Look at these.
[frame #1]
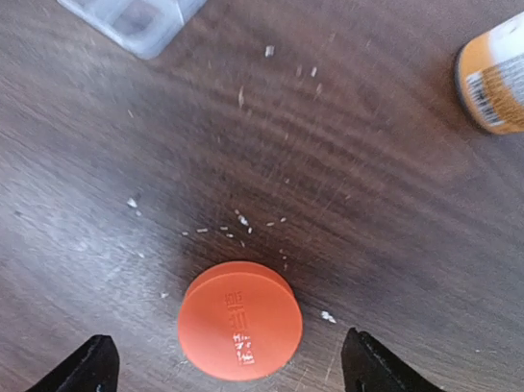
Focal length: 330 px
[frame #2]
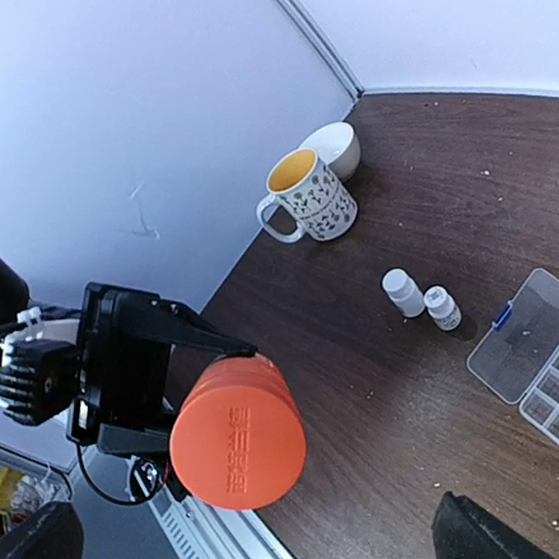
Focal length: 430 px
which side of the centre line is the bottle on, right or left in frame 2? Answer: Right
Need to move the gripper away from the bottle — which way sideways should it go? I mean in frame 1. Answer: Left
